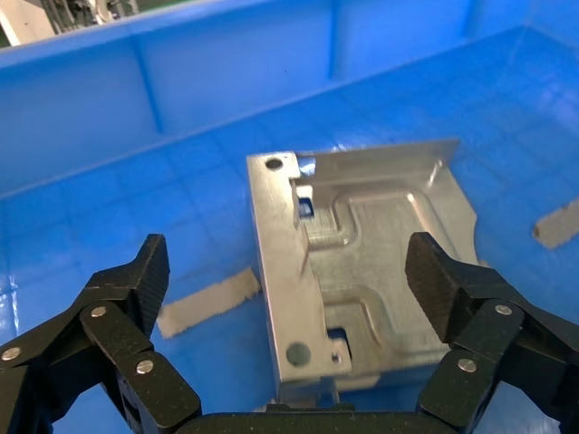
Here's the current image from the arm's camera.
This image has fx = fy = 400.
- distance from camera to the spot at pixel (221,251): 242 mm.
- range the spot at pixel (14,110) to the spot at pixel (221,251): 156 mm.
- the spot at pixel (173,198) camera distance: 270 mm.
- deeper of the spot at pixel (378,45) and the spot at pixel (43,110): The spot at pixel (378,45).
